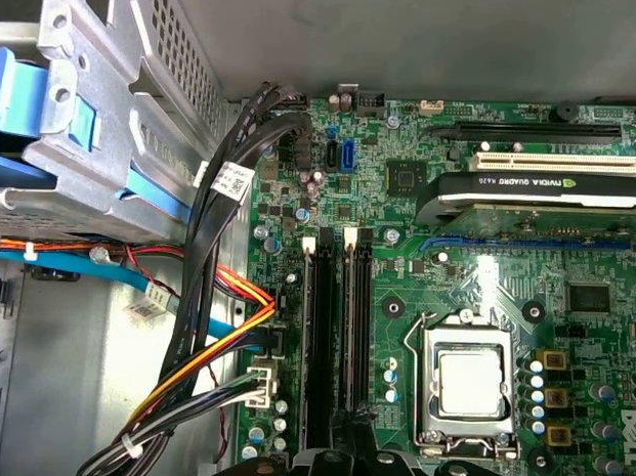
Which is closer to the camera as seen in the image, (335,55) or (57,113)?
(57,113)

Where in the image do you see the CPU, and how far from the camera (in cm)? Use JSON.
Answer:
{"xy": [469, 383], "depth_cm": 20.5}

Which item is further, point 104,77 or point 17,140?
point 104,77

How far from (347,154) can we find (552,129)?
0.372 ft

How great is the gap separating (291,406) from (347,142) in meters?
0.143

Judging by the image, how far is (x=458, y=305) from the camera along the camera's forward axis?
0.217 m

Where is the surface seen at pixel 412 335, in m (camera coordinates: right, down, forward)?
(0.050, 0.052, 0.215)

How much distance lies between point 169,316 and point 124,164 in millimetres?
137

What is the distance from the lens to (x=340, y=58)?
20.6 centimetres

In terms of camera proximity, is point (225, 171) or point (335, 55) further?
point (335, 55)

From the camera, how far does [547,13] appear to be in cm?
17.2

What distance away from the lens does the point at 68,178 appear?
98 mm

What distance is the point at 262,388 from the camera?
0.190 metres

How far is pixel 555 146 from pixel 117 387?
0.284 meters

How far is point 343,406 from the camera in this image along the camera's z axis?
0.647 ft

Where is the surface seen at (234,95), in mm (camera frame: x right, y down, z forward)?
(-50, -86, 245)

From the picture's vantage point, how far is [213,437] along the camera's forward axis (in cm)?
22.0

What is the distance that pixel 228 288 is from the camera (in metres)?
0.180
